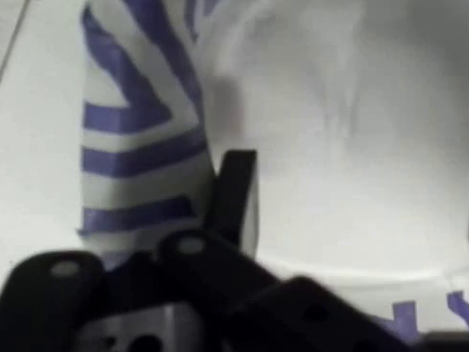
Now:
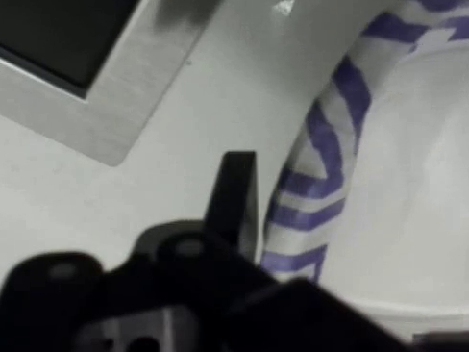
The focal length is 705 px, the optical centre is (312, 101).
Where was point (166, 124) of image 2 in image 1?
[26, 75]
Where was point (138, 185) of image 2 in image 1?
[8, 152]
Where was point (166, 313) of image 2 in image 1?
on the gripper
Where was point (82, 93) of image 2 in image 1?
out of view
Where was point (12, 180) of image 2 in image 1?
out of view
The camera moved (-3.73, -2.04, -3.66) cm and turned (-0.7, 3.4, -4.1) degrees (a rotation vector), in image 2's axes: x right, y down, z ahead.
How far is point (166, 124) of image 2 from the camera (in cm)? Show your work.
Same point in image 1: (26, 75)
Lens distortion: small
Corrected for the turn = (26, 75) rotated by (0.7, -3.4, 4.1) degrees = (-21, 43)
Shift in x = -21 - 166 = -187 px
Pixels from centre = -21 - 312 = -333 px
Depth = (focal length · move right - pixels from centre · move ahead) / shift = (705 · (-3.73) - (-333) · (-3.66)) / (-187) = (-2629.65 - 1218.78) / (-187) = -3848.43 / (-187) = 20.6 cm
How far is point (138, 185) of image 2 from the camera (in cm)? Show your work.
Same point in image 1: (8, 152)
Lens distortion: small
Corrected for the turn = (8, 152) rotated by (0.7, -3.4, 4.1) degrees = (-45, 121)
Shift in x = -45 - 138 = -183 px
Pixels from centre = -45 - 312 = -357 px
Depth = (focal length · move right - pixels from centre · move ahead) / shift = (705 · (-3.73) - (-357) · (-3.66)) / (-183) = (-2629.65 - 1306.62) / (-183) = -3936.27 / (-183) = 21.5 cm
